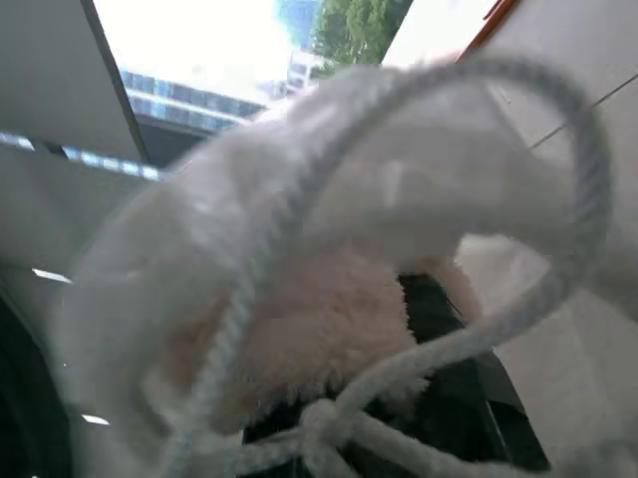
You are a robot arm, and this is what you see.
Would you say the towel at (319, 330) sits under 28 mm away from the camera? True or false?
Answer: false
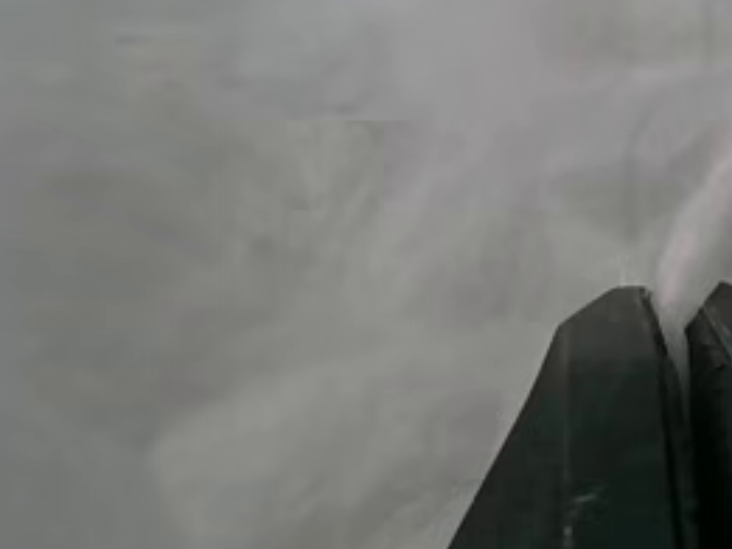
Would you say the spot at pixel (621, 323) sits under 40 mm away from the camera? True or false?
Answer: false
